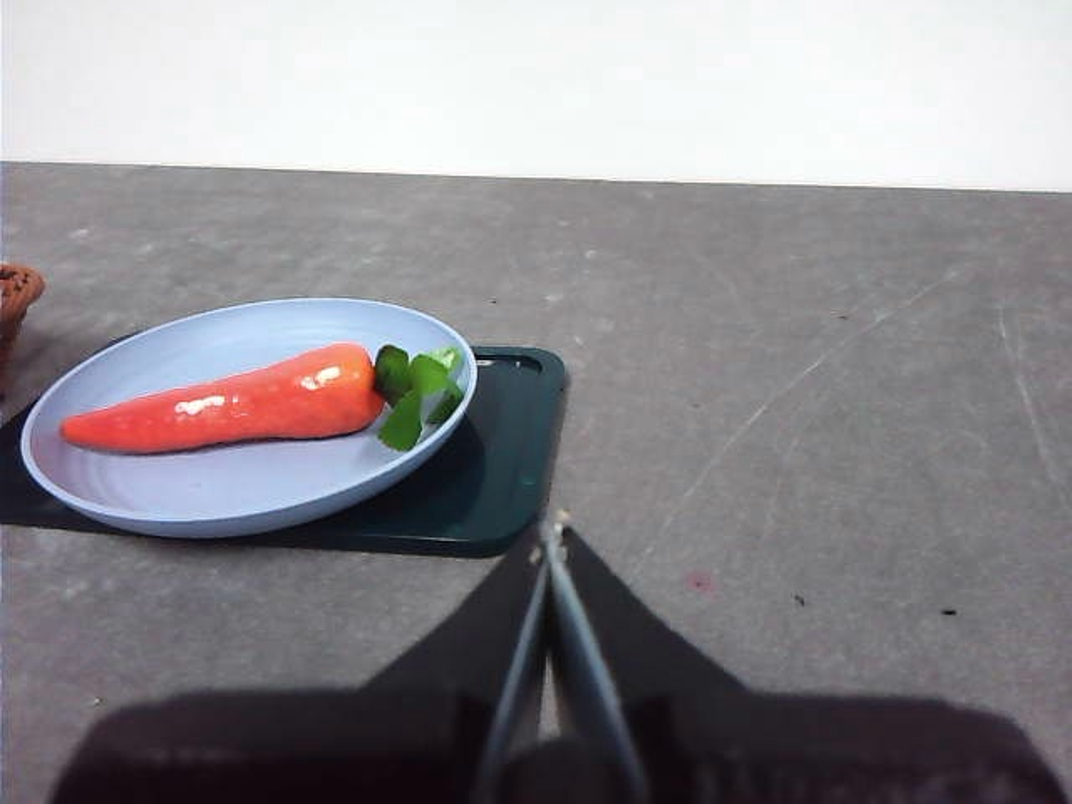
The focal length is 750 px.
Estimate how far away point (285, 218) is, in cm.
63.5
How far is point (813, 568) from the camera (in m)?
0.292
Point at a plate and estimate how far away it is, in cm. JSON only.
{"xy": [237, 489], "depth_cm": 32.4}
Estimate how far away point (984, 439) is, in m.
0.362
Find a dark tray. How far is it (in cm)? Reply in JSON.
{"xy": [466, 503], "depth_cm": 31.9}
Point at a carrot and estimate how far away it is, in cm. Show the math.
Pixel: (314, 394)
Edge pixels: (101, 448), (374, 380)
Size in pixels = √((374 - 101)² + (448 - 380)²) = 281 px
True size ≈ 12.1 cm
Depth = focal length × true size / size in pixels = 750 × 12.1 / 281 = 32.3 cm
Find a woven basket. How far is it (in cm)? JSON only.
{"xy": [24, 285], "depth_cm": 37.5}
